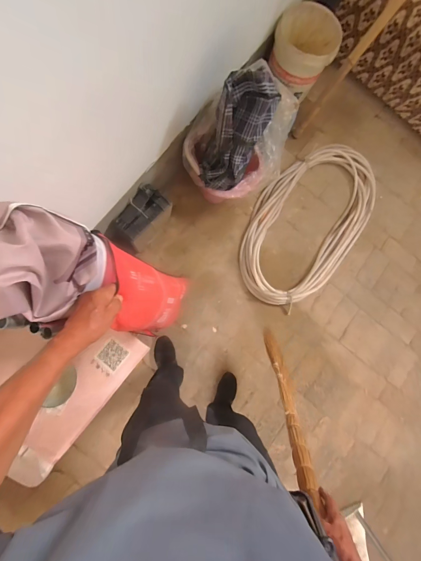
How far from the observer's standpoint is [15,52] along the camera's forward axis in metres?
0.725

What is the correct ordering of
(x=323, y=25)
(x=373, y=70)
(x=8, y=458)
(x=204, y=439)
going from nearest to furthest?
(x=8, y=458)
(x=204, y=439)
(x=323, y=25)
(x=373, y=70)

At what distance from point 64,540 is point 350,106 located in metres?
2.145

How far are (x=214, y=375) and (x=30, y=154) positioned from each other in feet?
3.923

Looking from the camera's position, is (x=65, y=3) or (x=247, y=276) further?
(x=247, y=276)

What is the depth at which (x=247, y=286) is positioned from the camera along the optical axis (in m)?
1.415

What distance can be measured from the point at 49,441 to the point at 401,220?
6.667ft

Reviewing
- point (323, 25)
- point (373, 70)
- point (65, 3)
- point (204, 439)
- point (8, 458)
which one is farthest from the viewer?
point (373, 70)

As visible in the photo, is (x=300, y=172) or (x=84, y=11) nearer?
(x=84, y=11)

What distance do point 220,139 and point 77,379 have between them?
3.551ft

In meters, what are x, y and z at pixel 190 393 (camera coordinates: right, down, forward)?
(-0.103, 0.574, 1.330)

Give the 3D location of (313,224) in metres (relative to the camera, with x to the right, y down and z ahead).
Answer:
(0.612, -0.331, 1.555)

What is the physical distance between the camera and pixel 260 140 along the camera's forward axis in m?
1.293

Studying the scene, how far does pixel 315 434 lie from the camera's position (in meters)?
1.381

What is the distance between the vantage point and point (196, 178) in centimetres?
121.5

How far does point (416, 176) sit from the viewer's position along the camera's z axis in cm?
162.7

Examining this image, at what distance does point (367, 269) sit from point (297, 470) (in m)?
1.220

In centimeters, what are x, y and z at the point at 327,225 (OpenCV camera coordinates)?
(68.8, -32.2, 154.7)

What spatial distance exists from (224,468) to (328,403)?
1321 mm

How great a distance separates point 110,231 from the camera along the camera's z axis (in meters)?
1.147

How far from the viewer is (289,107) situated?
1247 mm

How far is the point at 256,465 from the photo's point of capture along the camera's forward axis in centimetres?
41.4

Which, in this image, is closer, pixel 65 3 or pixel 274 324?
pixel 65 3
